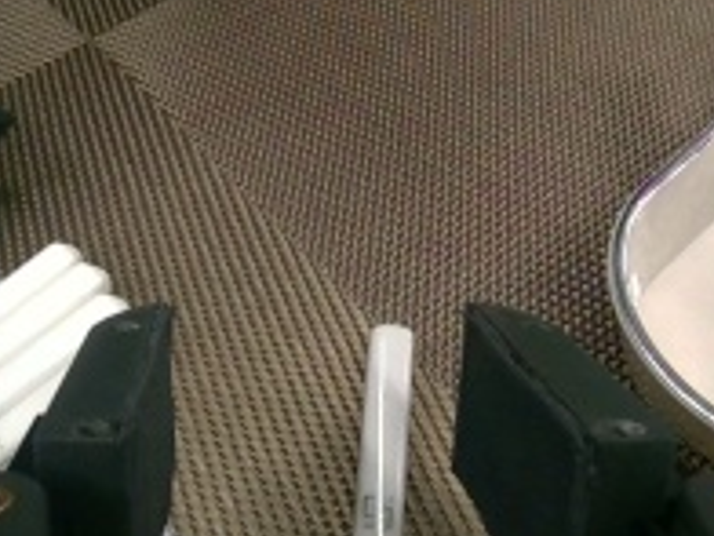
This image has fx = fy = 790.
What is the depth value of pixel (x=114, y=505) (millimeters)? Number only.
66
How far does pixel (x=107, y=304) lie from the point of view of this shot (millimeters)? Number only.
132
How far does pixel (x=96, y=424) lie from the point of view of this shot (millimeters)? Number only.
68
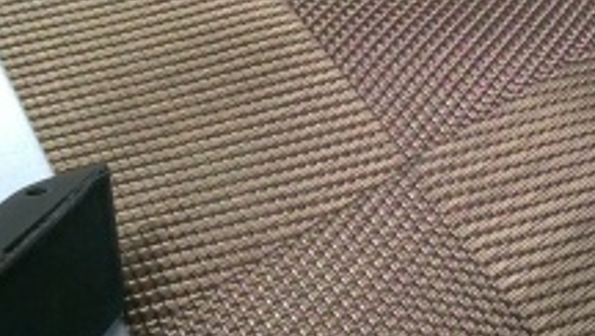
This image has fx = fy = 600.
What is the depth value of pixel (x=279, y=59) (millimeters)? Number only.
118
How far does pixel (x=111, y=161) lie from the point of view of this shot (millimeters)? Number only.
111
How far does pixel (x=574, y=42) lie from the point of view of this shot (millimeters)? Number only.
114
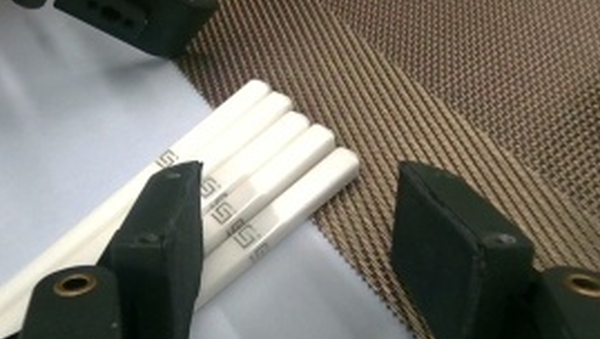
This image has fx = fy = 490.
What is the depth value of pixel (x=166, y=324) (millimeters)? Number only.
67
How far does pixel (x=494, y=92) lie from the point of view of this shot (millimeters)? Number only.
133
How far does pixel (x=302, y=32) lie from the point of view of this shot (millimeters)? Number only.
150
